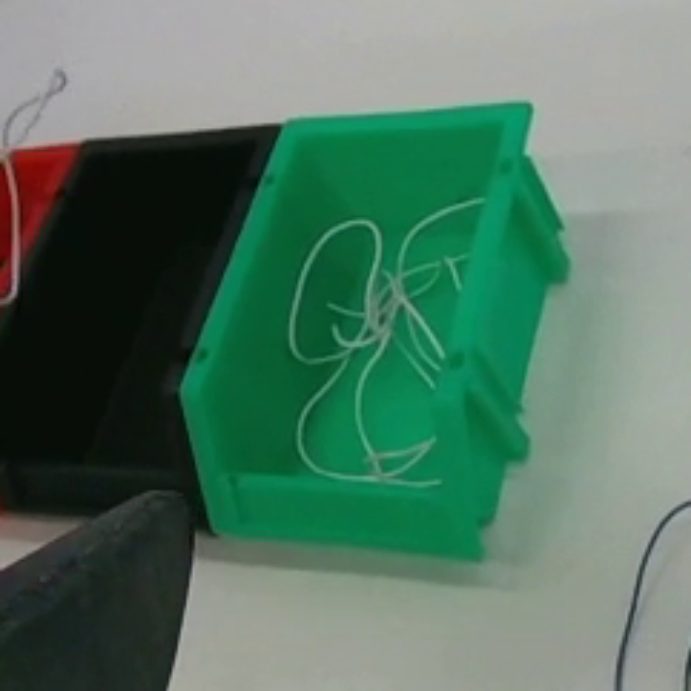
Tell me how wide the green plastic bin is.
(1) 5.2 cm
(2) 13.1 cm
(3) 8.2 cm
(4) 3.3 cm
2
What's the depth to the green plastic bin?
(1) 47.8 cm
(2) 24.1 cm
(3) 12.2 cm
1
